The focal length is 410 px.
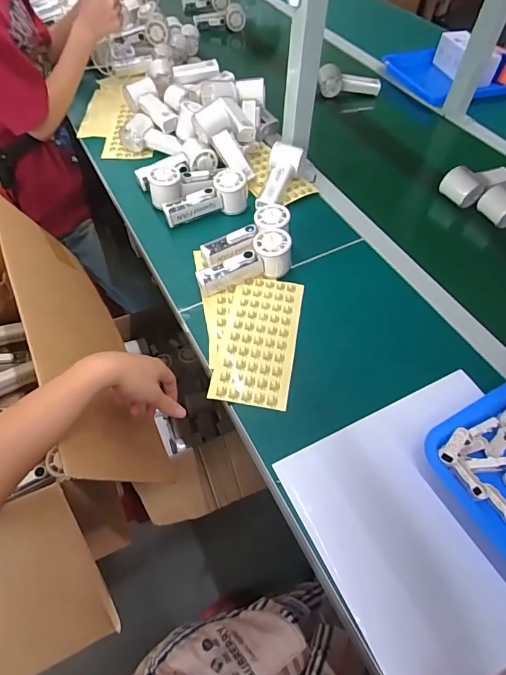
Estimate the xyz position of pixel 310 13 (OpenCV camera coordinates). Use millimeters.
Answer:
(89, -505, 633)

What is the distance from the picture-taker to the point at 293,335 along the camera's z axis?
0.589 m

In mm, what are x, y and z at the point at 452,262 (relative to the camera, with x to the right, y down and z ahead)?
(416, -157, 848)

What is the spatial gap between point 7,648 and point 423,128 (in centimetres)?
132.4

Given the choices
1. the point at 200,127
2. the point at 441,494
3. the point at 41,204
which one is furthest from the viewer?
the point at 41,204

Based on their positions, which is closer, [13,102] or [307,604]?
[307,604]

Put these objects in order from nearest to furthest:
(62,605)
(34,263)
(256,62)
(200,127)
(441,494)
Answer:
(62,605), (441,494), (34,263), (200,127), (256,62)

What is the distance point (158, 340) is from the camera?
106.3cm

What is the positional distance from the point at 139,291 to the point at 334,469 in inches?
32.32

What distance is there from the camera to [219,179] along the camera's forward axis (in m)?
0.713

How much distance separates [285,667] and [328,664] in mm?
60

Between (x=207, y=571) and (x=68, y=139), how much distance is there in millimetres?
1168

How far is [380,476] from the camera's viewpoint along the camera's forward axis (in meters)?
0.483

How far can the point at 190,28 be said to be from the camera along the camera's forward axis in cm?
113.7

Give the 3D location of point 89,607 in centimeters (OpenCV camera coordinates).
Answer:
(-17.3, 28.5, 42.9)

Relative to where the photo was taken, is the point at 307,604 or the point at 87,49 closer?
the point at 307,604

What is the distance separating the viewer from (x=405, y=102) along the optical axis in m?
1.096

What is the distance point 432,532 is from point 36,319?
0.525 meters

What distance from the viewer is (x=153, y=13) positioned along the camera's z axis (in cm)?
107.5

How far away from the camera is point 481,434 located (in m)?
0.503

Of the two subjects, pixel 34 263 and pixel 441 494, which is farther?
pixel 34 263

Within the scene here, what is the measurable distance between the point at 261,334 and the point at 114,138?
0.596 m

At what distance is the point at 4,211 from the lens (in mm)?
620
